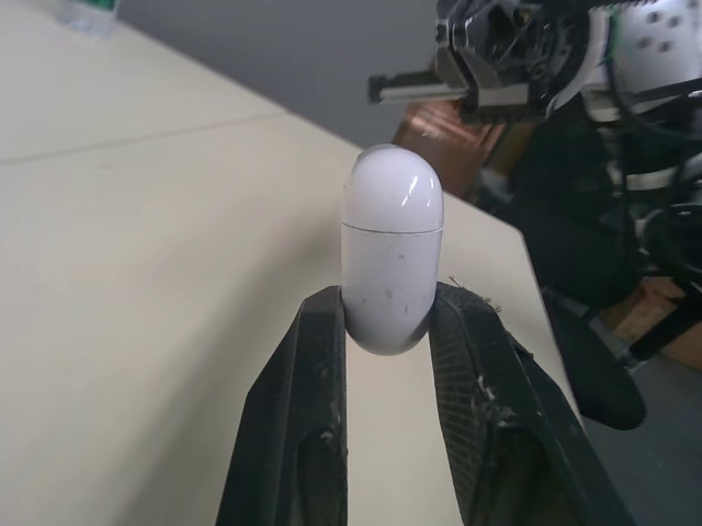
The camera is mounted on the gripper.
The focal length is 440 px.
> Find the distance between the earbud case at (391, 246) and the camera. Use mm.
80 mm
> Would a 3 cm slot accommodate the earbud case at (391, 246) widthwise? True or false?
True
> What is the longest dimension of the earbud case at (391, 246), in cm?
4.2 cm
